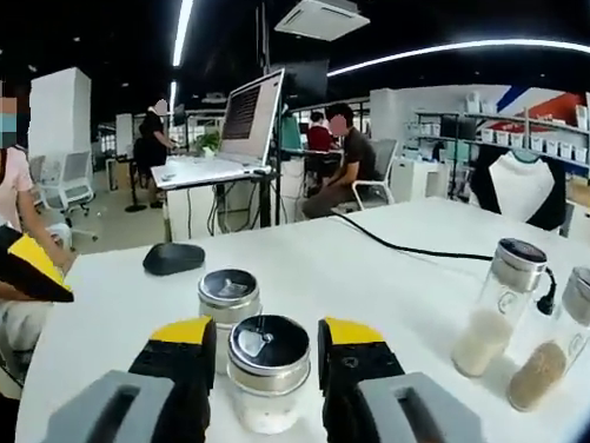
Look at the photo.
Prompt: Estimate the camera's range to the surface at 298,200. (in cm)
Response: 214.7 cm

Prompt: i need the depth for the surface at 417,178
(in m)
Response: 3.039 m

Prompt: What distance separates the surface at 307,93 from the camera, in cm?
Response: 174.7 cm

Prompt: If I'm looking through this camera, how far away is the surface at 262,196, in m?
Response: 0.777 m

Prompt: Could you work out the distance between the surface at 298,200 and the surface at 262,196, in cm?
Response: 137.9 cm

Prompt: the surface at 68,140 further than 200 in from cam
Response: no

